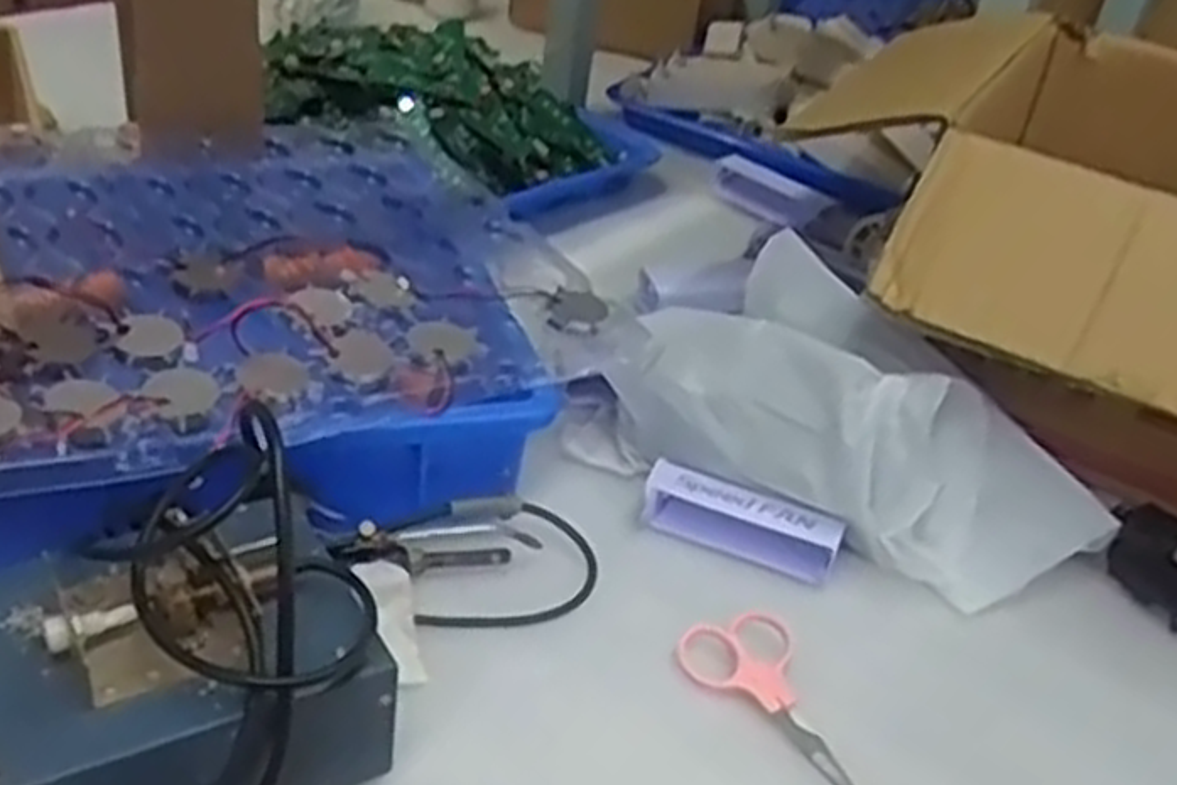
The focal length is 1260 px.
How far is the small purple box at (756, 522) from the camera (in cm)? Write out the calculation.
Opposite edges: (645, 487), (836, 554)
True span ≈ 10.4 cm
Apparent span = sqrt((836 - 645)^2 + (554 - 487)^2) = 202 px
Distance = focal length * true span / apparent span = 1260 * 10.4 / 202 = 64.9 cm
